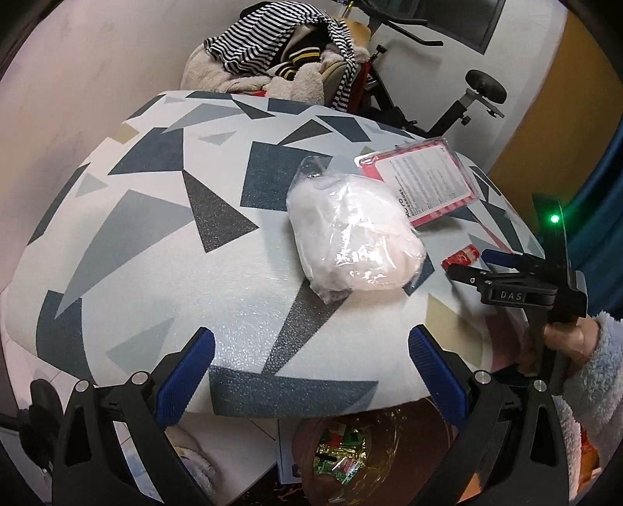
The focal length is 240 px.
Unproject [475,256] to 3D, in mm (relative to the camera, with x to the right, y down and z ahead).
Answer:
(221, -4, 266)

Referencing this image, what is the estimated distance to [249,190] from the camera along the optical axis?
24.3 cm

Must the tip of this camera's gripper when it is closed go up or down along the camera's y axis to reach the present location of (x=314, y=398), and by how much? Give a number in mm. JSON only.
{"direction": "down", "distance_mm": 60}

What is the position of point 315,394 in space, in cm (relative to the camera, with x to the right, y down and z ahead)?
(0.4, 9.2, 14.3)

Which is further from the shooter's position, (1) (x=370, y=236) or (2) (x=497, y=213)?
(2) (x=497, y=213)

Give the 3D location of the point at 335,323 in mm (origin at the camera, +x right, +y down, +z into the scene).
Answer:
(19, 49, 176)

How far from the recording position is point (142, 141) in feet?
0.86

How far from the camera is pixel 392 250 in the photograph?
0.17 metres

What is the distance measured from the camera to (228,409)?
0.418 feet

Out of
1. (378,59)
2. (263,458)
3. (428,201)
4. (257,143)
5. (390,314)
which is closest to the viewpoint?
(390,314)

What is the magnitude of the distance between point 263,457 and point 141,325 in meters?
0.54

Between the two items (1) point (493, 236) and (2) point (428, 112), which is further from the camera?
(2) point (428, 112)

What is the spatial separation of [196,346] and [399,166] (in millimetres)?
288

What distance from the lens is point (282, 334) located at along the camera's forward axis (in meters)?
0.16

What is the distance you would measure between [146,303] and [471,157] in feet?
4.76

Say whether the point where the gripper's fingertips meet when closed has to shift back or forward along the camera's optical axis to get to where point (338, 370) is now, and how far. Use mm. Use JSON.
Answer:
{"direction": "forward", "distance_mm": 25}

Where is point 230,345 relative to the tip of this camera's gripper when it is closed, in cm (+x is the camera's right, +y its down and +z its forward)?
(-5.3, 2.4, 1.8)

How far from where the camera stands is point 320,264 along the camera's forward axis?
166 mm

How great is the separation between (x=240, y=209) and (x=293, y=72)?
2.106 feet

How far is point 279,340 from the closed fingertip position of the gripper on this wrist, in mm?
42

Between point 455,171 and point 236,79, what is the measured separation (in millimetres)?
736

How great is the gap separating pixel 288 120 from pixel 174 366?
430 millimetres

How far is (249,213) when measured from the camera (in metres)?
0.22

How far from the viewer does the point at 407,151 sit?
10.91 inches

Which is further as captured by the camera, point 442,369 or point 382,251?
point 382,251

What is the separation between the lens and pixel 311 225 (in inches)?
6.64

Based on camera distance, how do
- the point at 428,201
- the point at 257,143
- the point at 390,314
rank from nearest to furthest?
the point at 390,314 → the point at 428,201 → the point at 257,143
